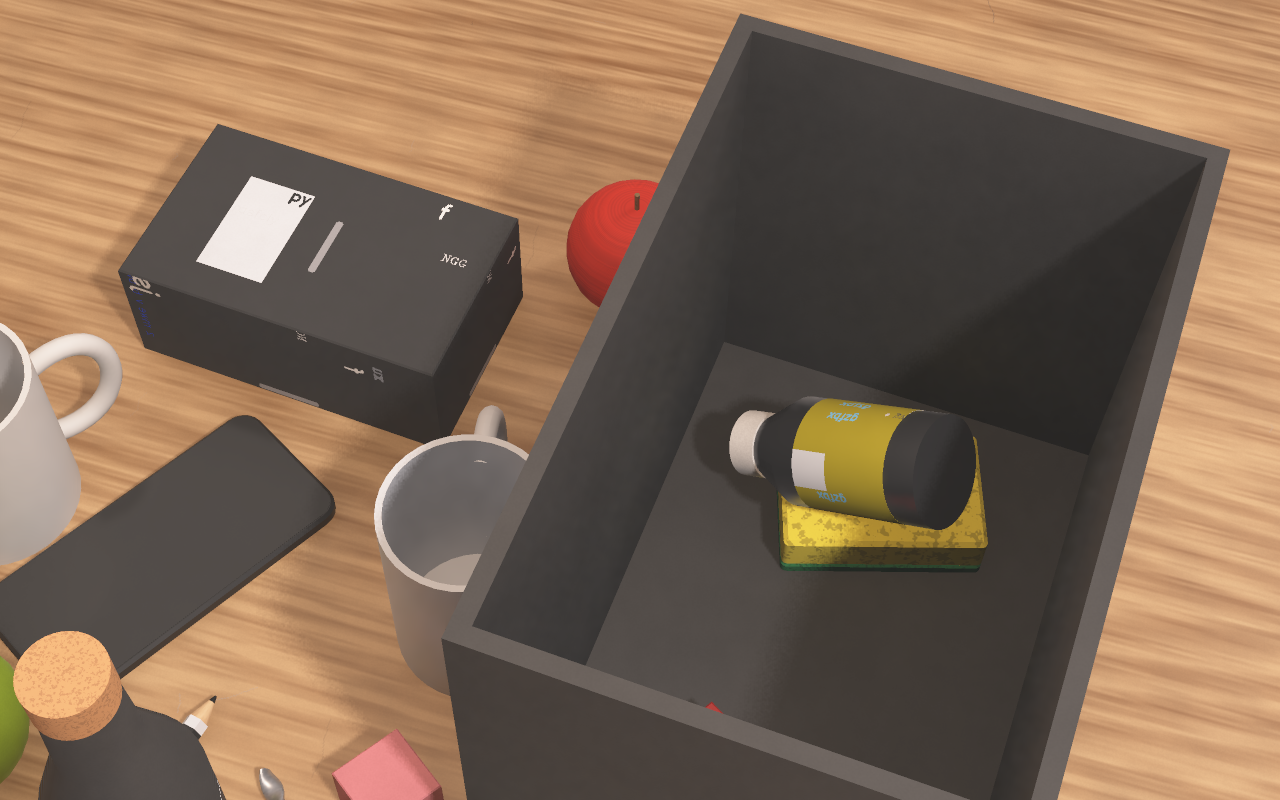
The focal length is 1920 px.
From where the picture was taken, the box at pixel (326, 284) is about 0.89 m away.
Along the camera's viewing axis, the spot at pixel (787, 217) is 0.86 m out.
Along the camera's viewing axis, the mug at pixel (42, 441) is 0.84 m out.
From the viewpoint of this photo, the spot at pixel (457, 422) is 0.93 m away.
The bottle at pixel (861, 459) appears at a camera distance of 0.81 m.
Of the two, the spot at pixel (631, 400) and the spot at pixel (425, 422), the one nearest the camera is the spot at pixel (631, 400).
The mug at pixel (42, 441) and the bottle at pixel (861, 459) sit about 0.36 m from each other.
